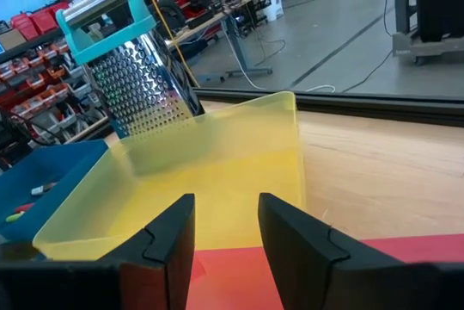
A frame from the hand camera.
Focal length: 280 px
Input: How far is the yellow bin @ (x=225, y=155) from the end of the gripper fingers? Roughly is fine. Reply in plain English.
Output: Around 26 centimetres, I'd say.
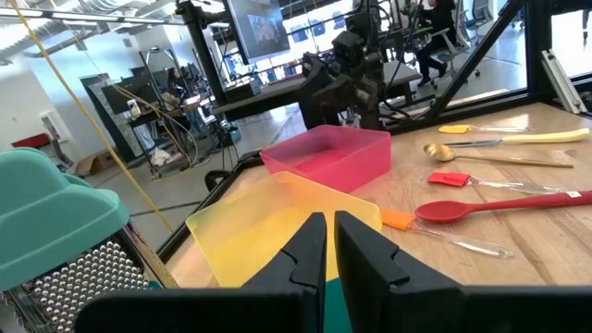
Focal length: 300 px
Input: How far is the red spoon @ (x=440, y=212) from the end of the gripper fingers? Roughly is fine. Reply in plain English.
Output: Around 33 centimetres, I'd say.
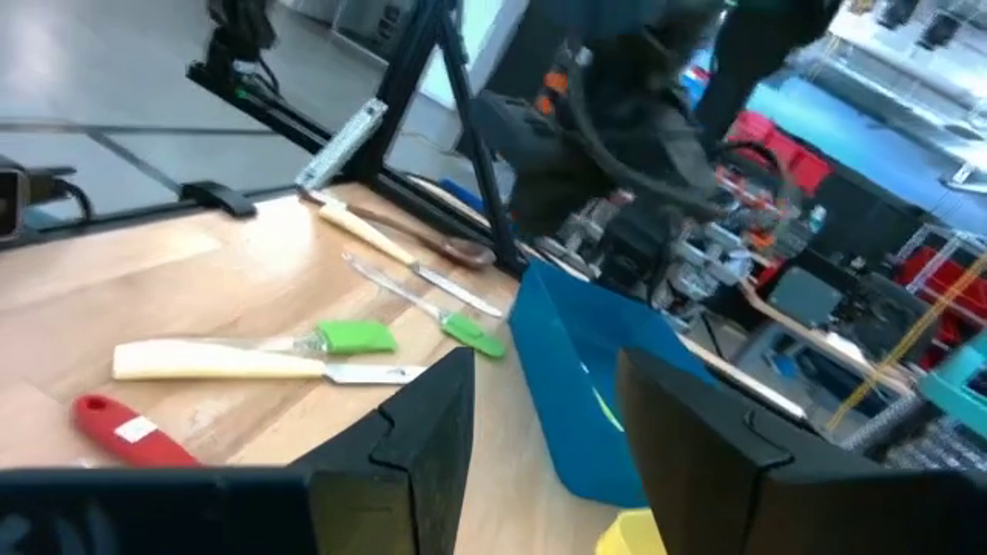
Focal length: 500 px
Input: How far is the red spoon @ (x=108, y=421) from the end of the gripper fingers? Roughly is fine. Reply in plain English.
Output: Around 23 centimetres, I'd say.
